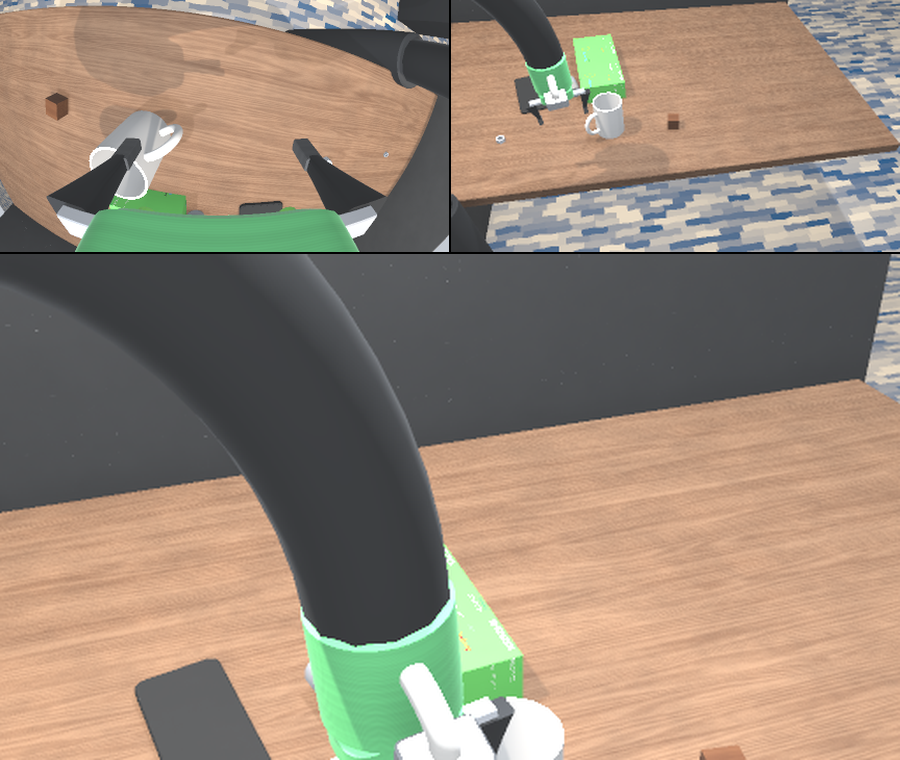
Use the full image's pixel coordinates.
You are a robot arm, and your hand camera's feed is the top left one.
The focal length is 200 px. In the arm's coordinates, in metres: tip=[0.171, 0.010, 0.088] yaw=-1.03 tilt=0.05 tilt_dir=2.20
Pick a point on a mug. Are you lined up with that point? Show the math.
Mug: pixel (150, 141)
Going straight down, the gripper lands at: (222, 83)
Offset right in the image ≈ -0.077 m
Offset up in the image ≈ -0.053 m
Image right, in the arm's axes = (cos(yaw), sin(yaw)) = (cos(-1.03), sin(-1.03)) = (0.515, -0.857)
Image up, in the arm's axes = (-sin(yaw), cos(yaw)) = (0.857, 0.515)
Move = offset right × image right + offset up × image up = -0.077 × (0.515, -0.857) + (-0.053) × (0.857, 0.515) = (-0.085, 0.039) m
New position = tip + move = (0.171, 0.010) + (-0.085, 0.039) = (0.086, 0.049) m
Distance to move = √((-0.085)² + 0.039²) = 0.094 m
Lined up (within 0.02 m)? 0.094 ≥ 0.02, so no
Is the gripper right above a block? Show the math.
Block: pixel (57, 106)
Going straight down, the gripper lands at: (222, 83)
Offset right in the image ≈ -0.249 m
Offset up in the image ≈ -0.028 m
Image right, in the arm's axes = (cos(yaw), sin(yaw)) = (cos(-1.03), sin(-1.03)) = (0.515, -0.857)
Image up, in the arm's axes = (-sin(yaw), cos(yaw)) = (0.857, 0.515)
Move = offset right × image right + offset up × image up = -0.249 × (0.515, -0.857) + (-0.028) × (0.857, 0.515) = (-0.152, 0.199) m
New position = tip + move = (0.171, 0.010) + (-0.152, 0.199) = (0.019, 0.209) m
Distance to move = √((-0.152)² + 0.199²) = 0.250 m
Lined up (within 0.02 m)? 0.250 ≥ 0.02, so no
